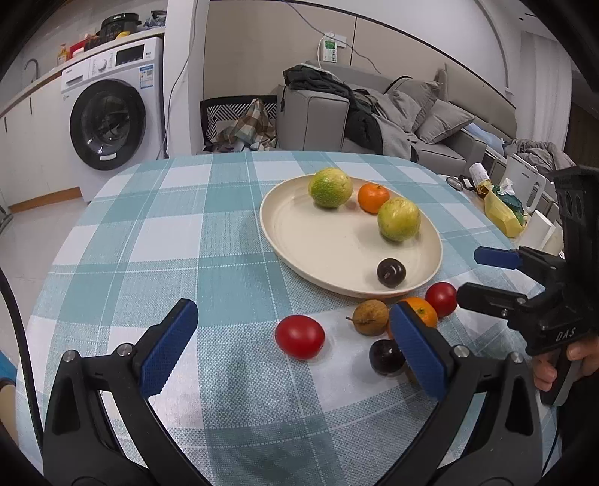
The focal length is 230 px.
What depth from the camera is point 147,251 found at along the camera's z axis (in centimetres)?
19.9

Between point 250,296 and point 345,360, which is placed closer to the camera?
point 345,360

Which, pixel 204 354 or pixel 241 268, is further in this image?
pixel 241 268

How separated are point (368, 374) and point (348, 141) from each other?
100.0 centimetres

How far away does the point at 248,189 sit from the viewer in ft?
1.00

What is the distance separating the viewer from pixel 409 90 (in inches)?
43.27

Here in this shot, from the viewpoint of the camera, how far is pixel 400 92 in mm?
1089

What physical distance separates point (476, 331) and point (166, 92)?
1.26 meters

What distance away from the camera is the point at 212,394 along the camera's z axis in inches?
4.41

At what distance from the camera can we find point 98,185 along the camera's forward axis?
0.91m

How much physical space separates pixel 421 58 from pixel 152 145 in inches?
82.90

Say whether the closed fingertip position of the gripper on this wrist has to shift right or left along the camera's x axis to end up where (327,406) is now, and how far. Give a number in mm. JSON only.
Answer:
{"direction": "right", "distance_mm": 22}

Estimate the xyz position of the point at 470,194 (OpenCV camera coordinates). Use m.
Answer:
(0.654, -0.148, 0.654)

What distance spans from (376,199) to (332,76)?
0.89 m

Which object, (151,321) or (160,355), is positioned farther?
(151,321)

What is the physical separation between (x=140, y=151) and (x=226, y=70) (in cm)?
81.0

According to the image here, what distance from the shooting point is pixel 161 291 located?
167mm

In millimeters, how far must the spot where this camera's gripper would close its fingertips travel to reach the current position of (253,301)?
56

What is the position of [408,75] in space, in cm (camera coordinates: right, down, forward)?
(95.8, -132.1, 139.0)

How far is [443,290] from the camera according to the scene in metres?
0.16

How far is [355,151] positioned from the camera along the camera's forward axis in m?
0.99

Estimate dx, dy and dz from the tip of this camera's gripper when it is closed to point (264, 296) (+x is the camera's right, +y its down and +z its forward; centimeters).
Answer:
(-2.2, 1.5, 4.8)

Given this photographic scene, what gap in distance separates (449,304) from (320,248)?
13.3 cm

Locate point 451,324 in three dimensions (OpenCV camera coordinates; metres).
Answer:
(0.146, 0.083, 0.162)

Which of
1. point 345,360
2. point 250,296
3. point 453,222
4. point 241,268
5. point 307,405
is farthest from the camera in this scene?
point 453,222

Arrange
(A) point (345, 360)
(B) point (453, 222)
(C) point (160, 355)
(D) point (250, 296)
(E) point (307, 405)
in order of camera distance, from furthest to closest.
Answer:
(B) point (453, 222) → (D) point (250, 296) → (A) point (345, 360) → (E) point (307, 405) → (C) point (160, 355)

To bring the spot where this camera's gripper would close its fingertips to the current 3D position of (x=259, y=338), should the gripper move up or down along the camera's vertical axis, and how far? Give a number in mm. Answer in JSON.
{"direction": "down", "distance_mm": 39}
